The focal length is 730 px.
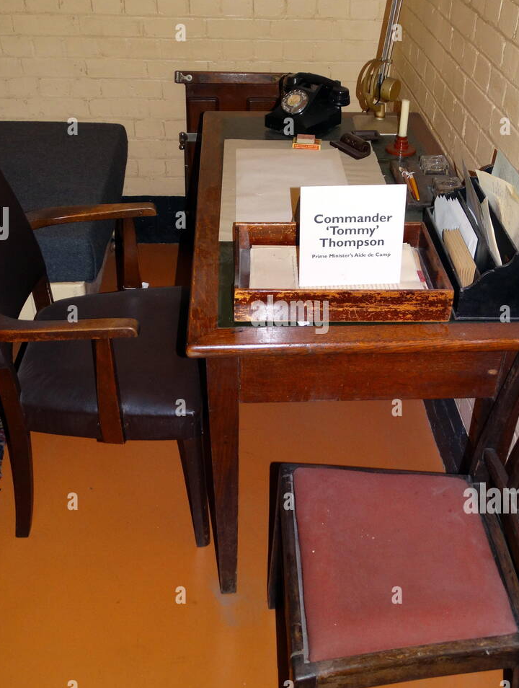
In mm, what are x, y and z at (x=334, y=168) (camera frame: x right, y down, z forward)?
(213, -499, 2060)

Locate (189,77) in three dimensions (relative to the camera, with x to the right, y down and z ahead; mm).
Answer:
(-302, -1152, 3161)

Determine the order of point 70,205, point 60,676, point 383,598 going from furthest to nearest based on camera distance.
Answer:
point 70,205, point 60,676, point 383,598

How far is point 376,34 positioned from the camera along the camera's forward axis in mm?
3114

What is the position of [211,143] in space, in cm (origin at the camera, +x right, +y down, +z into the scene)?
(-15, -61, 223)

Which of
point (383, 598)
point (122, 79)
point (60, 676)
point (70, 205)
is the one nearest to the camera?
point (383, 598)

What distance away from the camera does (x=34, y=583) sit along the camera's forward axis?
198 cm

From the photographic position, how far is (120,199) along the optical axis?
3271mm

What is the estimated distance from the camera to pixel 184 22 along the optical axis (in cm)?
308

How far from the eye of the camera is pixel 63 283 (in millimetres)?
2441

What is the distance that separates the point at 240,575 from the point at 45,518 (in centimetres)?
61

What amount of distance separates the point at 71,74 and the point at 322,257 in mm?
2252

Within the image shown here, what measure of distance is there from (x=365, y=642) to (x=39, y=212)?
4.93 ft

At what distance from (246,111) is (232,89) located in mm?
439

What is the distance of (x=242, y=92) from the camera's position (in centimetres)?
319

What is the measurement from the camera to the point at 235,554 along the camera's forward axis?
1851 millimetres

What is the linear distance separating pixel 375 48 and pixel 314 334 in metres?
2.19

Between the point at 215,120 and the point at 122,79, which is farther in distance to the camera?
the point at 122,79

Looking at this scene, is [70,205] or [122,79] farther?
[122,79]

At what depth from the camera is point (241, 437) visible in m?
2.47

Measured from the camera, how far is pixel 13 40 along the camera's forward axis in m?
3.12

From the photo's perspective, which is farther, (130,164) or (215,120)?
(130,164)

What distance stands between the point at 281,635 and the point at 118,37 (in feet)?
8.21
